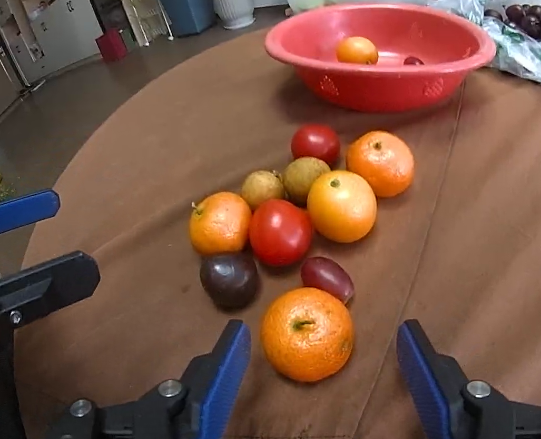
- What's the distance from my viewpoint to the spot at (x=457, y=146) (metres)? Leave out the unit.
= 0.196
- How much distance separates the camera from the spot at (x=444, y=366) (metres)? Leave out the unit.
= 0.074
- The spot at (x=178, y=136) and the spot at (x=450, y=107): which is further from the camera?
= spot at (x=178, y=136)
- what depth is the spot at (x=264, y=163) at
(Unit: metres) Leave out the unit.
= 0.226
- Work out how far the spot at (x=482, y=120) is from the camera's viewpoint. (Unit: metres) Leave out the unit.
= 0.209
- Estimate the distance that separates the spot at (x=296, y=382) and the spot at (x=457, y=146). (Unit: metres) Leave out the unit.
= 0.186
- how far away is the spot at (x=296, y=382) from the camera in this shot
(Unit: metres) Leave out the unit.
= 0.129
